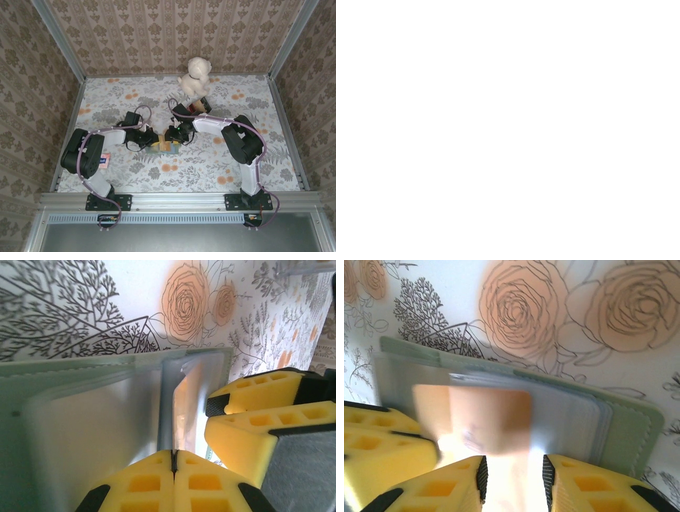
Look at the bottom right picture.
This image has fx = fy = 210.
If the end effector should aim straight at the blurred tan card @ (486,417), what in-plane move is needed? I need it in m. Round it.
Left 0.01 m / up 0.02 m.
Give the along-axis distance from the fingertip plane to the blurred tan card @ (486,417). I need it in m. Round it.
0.01 m.
